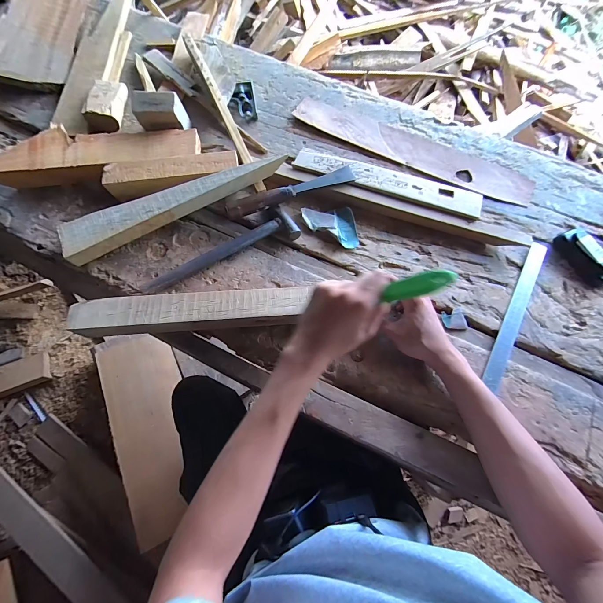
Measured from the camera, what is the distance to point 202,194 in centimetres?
47.7

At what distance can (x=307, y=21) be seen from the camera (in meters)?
1.36

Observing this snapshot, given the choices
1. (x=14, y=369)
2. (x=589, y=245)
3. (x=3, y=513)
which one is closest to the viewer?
(x=589, y=245)

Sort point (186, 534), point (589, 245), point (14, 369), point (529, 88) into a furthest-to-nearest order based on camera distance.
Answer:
point (529, 88)
point (14, 369)
point (589, 245)
point (186, 534)

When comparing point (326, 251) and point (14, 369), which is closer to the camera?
point (326, 251)

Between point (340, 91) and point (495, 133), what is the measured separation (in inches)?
33.66

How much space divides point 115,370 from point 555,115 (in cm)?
219.7

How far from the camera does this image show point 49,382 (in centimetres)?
104.0

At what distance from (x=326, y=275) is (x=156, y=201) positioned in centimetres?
30.4

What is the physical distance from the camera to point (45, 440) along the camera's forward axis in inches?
39.31

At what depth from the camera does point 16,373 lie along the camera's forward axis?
1.02 meters

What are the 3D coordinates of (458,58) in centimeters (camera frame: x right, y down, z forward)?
(64.9, -100.6, 119.4)

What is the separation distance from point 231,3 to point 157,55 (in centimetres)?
91.8

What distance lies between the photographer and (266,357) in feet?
1.45

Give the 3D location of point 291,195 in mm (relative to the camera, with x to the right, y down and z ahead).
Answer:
(-18, -185, 504)

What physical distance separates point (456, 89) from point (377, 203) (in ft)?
3.87

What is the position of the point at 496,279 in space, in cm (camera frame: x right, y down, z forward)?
(33.4, -3.8, 49.3)

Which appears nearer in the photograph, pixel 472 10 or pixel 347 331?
pixel 347 331

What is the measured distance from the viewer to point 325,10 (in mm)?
1198

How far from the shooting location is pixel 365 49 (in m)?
1.24

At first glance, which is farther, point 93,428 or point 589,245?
point 93,428

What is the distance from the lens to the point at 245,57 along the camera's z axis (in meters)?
0.68

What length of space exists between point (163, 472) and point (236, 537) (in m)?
0.72
